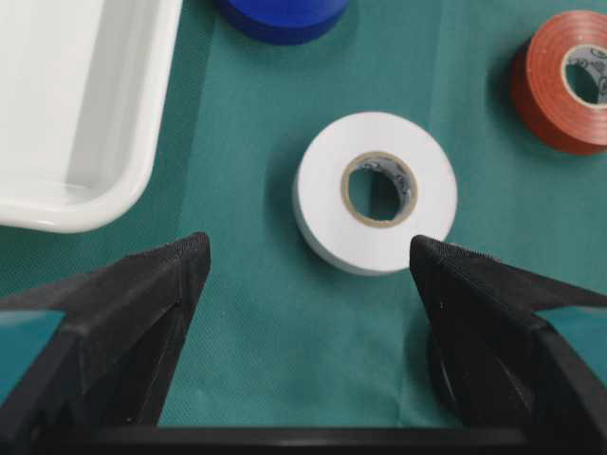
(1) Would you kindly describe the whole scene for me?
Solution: Several rolls of what looks like tape lie on a dark green surface, with a white one near the middle, a blue one at the top edge and a red one at the upper right. A white tray or bin is partly visible at the upper left. Two black gripper fingers reach in from the bottom corners, and a dark round object is partly hidden behind the right one.
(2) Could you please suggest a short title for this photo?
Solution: Tape rolls on a green surface
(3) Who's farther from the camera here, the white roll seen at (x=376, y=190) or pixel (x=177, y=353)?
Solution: the white roll seen at (x=376, y=190)
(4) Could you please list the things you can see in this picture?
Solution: I can see white, red and blue rolls, a dark round object, part of a white tray, and two black gripper fingers over a green surface.
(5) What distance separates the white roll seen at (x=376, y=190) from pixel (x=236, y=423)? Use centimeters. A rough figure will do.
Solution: 13 cm
